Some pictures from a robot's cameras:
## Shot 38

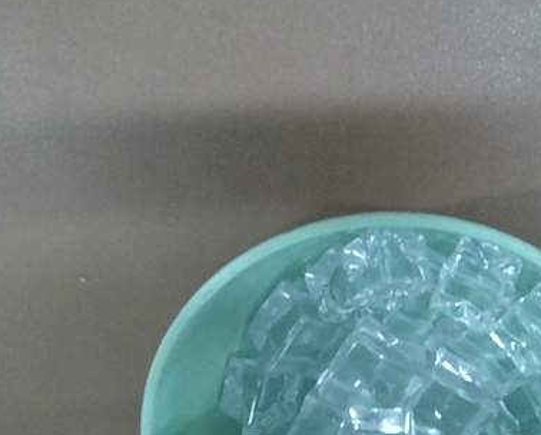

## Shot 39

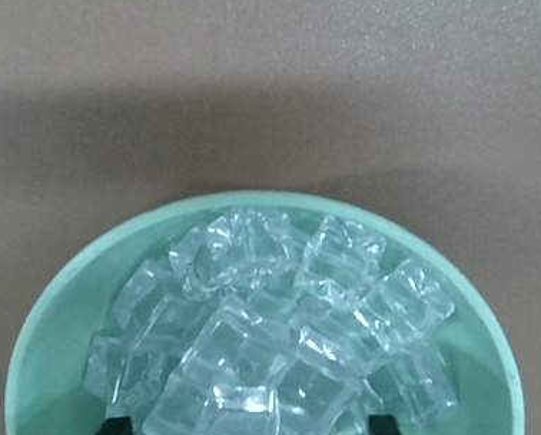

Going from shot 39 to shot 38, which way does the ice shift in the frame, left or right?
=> Right.
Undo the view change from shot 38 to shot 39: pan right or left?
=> Left.
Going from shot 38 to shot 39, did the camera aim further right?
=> Yes.
